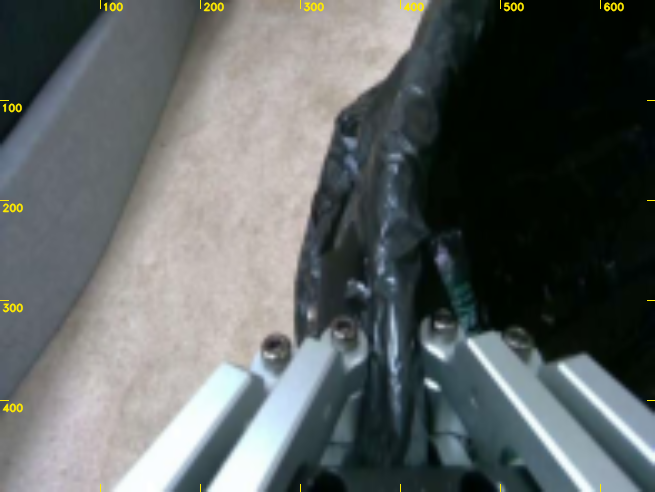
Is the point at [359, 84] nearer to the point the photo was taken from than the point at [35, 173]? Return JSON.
{"result": false}
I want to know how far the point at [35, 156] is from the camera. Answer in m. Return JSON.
{"result_m": 0.482}
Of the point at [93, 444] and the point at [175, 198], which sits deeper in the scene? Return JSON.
{"result": "point at [175, 198]"}
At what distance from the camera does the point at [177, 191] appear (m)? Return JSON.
{"result_m": 0.620}
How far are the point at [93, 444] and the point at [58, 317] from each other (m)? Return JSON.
{"result_m": 0.198}
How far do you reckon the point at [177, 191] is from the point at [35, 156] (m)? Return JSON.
{"result_m": 0.203}
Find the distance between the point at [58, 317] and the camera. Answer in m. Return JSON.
{"result_m": 0.536}
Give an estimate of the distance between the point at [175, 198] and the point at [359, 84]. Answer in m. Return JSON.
{"result_m": 0.384}
